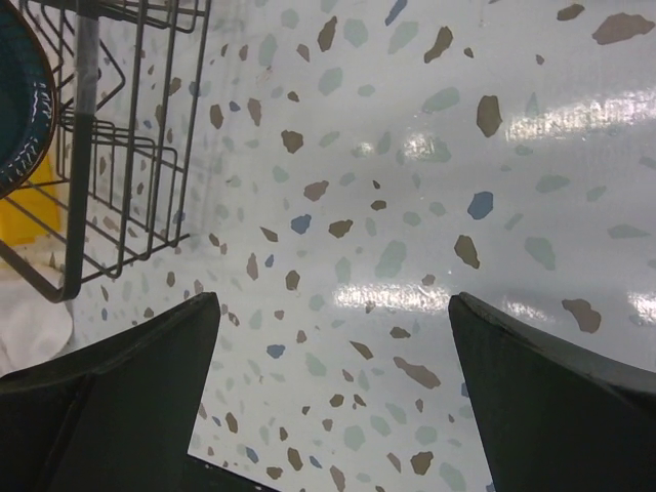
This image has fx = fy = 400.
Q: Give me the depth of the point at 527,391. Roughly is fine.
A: 9 centimeters from the camera.
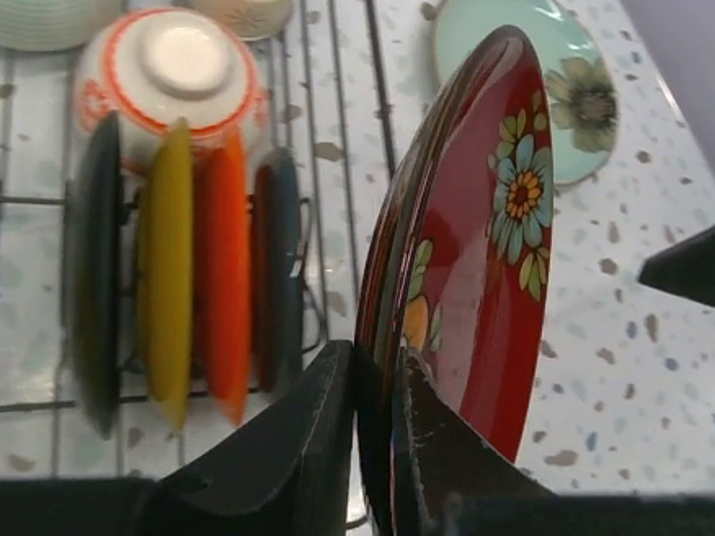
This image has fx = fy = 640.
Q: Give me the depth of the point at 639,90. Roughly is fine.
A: 63 centimeters from the camera.
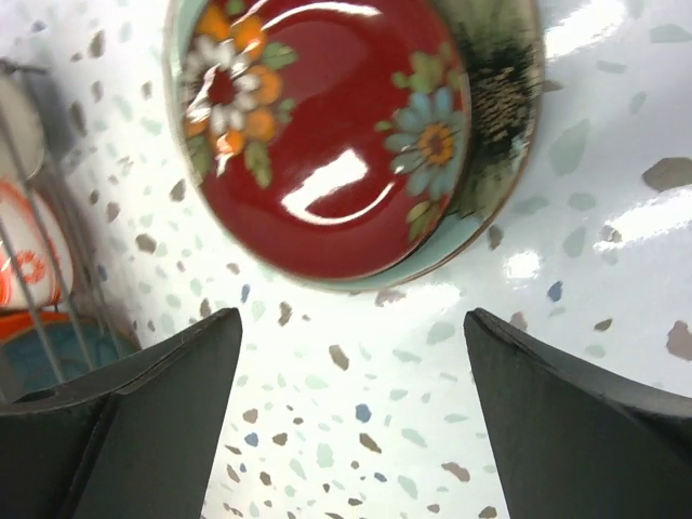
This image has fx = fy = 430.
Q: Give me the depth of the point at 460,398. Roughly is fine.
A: 26 centimeters from the camera.
